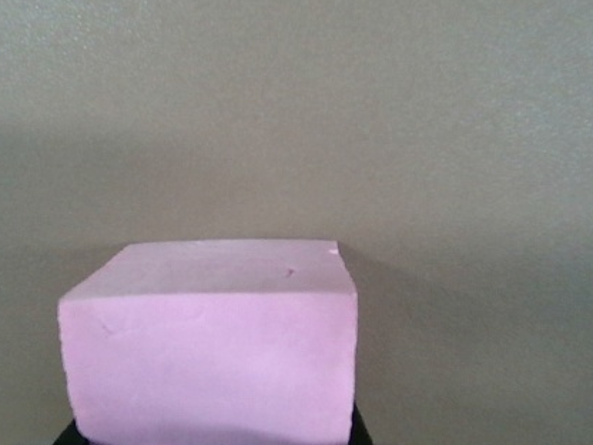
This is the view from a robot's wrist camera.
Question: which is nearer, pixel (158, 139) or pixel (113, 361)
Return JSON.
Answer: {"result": "pixel (113, 361)"}

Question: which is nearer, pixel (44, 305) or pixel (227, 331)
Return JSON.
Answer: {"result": "pixel (227, 331)"}

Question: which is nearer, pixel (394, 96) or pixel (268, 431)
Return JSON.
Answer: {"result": "pixel (268, 431)"}

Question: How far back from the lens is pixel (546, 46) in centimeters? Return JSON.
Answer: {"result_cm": 16.1}

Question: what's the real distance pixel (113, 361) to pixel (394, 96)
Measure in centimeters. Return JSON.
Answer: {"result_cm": 10.6}

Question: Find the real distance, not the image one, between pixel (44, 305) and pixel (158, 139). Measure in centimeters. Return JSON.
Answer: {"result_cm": 6.6}

